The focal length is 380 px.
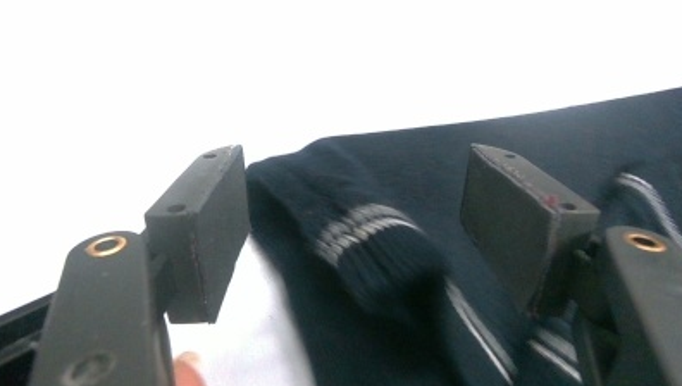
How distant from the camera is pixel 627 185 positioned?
0.207 meters

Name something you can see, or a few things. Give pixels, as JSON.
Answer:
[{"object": "striped cuff", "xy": [378, 249]}]

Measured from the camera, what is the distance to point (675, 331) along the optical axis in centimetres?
5.2

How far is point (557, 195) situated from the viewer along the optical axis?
0.081 m

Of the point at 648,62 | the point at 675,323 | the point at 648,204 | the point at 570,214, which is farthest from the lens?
the point at 648,62

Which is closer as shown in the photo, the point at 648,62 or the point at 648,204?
the point at 648,204

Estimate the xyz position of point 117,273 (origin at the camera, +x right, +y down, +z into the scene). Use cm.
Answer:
(-3.9, 1.4, 6.4)

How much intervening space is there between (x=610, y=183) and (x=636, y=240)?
166mm

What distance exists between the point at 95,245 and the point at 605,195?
0.233m

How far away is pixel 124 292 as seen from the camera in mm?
60

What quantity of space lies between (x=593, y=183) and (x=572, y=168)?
1.3cm

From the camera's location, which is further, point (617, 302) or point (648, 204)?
point (648, 204)

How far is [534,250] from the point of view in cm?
8.1

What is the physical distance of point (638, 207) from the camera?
201 mm

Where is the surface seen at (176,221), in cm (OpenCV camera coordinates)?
(-3.2, 0.6, 7.2)

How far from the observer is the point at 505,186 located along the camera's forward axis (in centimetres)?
9.1

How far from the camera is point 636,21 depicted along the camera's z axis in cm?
35.5

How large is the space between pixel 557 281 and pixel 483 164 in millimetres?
35
